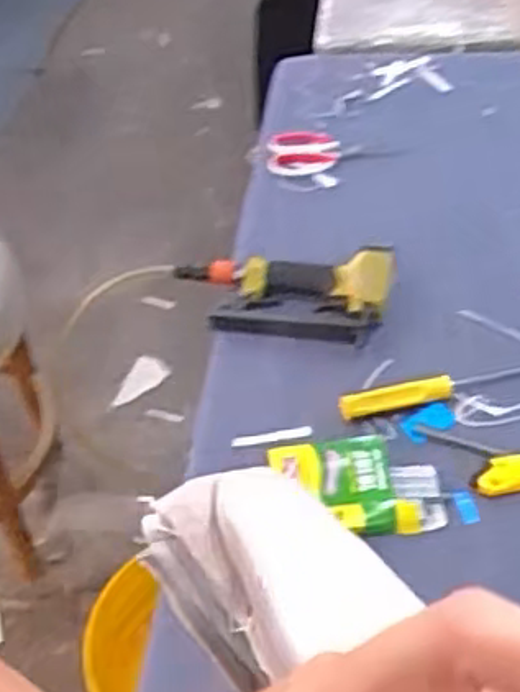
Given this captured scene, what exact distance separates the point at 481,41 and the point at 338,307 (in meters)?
0.791

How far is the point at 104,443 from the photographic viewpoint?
1.889 m

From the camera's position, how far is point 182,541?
0.539 meters

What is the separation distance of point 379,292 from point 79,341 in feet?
3.794

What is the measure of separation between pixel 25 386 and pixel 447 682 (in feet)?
5.748

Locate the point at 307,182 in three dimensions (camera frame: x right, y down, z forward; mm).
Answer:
(66, -227, 1326)

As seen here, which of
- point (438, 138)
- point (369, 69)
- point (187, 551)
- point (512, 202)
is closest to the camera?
point (187, 551)

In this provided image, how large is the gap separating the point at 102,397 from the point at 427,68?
1017 mm

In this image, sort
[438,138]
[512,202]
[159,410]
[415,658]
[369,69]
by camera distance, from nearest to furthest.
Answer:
[415,658], [512,202], [438,138], [369,69], [159,410]

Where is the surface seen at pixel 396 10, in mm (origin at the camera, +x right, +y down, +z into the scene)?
(254, -627, 1762)

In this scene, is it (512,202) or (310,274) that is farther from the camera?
(512,202)

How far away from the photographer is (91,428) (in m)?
1.870

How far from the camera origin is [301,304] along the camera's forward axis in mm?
1084

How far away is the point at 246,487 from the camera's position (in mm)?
567

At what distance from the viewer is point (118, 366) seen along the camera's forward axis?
2.104 metres

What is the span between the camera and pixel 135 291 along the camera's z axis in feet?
7.315

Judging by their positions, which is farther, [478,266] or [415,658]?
[478,266]

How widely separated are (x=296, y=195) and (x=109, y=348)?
896 millimetres

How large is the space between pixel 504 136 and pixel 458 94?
0.152m

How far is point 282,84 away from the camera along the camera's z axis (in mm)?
1583

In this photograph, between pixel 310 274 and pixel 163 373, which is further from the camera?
pixel 163 373

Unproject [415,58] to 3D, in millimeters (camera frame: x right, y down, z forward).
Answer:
(256, -474, 1555)

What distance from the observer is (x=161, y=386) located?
211.8 centimetres
